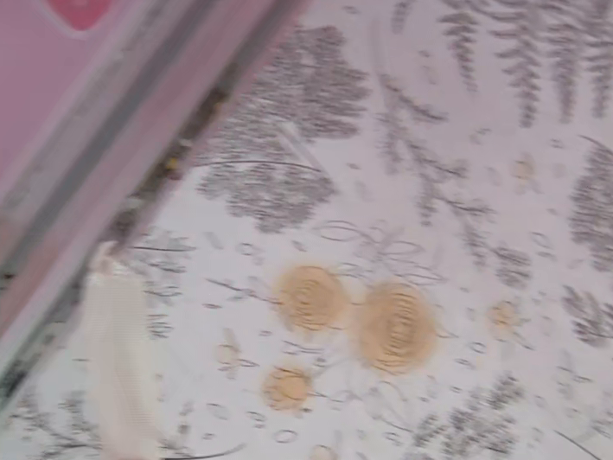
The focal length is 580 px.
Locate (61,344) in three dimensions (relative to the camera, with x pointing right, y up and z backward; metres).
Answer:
(-0.100, -0.047, -0.255)

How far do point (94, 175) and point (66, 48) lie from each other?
4.9cm

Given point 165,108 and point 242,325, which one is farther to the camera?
point 165,108

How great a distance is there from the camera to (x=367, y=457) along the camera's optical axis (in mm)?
251

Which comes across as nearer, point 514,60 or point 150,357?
point 150,357

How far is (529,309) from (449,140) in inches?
3.29

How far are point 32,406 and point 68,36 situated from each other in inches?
5.76

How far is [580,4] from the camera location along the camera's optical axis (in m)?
0.289

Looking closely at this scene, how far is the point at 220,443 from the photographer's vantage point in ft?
0.821

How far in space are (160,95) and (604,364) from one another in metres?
0.242

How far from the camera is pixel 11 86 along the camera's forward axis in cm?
27.0

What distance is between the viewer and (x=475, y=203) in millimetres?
271

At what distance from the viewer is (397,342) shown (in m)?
0.260

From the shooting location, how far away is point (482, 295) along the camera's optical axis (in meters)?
0.264

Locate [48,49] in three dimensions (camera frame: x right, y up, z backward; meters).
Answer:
(-0.102, 0.065, -0.277)

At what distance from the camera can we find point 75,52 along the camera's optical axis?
0.294 m

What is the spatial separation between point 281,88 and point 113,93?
8.4cm

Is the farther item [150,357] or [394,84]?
[394,84]

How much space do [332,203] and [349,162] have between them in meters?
0.019

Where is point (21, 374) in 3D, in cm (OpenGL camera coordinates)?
(-12.2, -6.2, -26.7)

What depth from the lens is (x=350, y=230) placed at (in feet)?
0.877
